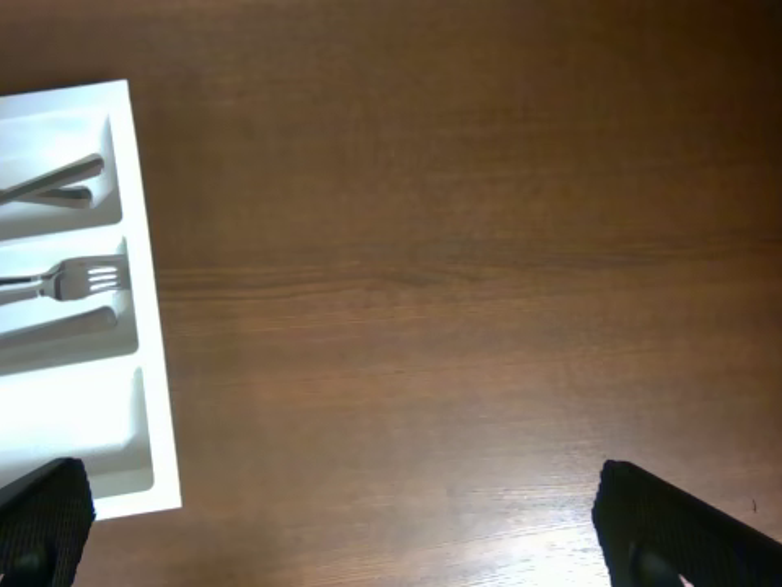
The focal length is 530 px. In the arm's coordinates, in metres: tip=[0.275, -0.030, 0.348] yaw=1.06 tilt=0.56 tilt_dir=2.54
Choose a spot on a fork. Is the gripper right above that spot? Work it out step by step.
Fork: at (83, 278)
Where the gripper would land: (313, 385)
Offset right in the image ≈ -0.195 m
Offset up in the image ≈ 0.088 m
Image right, in the arm's axes = (cos(yaw), sin(yaw)) = (cos(1.06), sin(1.06)) = (0.489, 0.872)
Image up, in the arm's axes = (-sin(yaw), cos(yaw)) = (-0.872, 0.489)
Move = offset right × image right + offset up × image up = -0.195 × (0.489, 0.872) + 0.088 × (-0.872, 0.489) = (-0.172, -0.127) m
Goal = tip + move = (0.275, -0.030) + (-0.172, -0.127) = (0.103, -0.157) m
Distance to move = √((-0.172)² + (-0.127)²) = 0.214 m
Lined up (within 0.02 m)? 0.214 ≥ 0.02, so no
